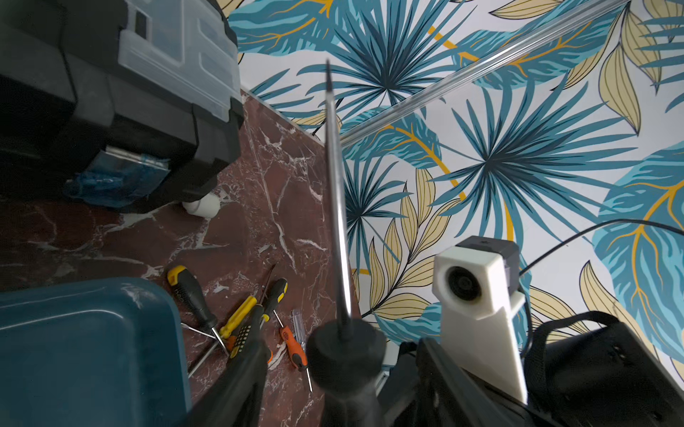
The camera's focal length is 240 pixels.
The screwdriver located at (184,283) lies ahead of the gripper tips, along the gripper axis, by 16.7 cm.
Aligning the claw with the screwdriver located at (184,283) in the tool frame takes 19.6 cm to the left and 12.1 cm down.
